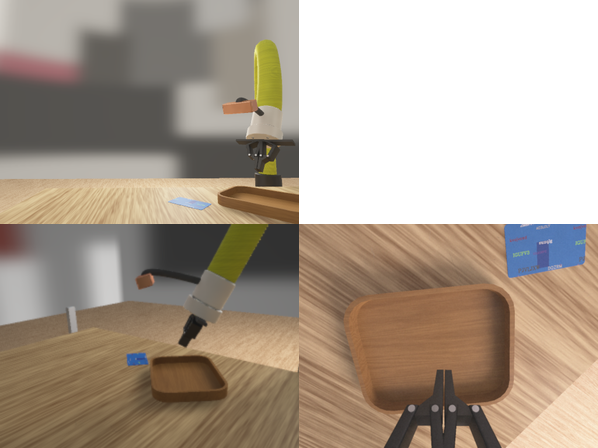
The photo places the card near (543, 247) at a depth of one hundred eighty-four millimetres.
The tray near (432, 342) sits two hundred nine millimetres from the camera.
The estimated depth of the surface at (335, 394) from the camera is two hundred thirty millimetres.
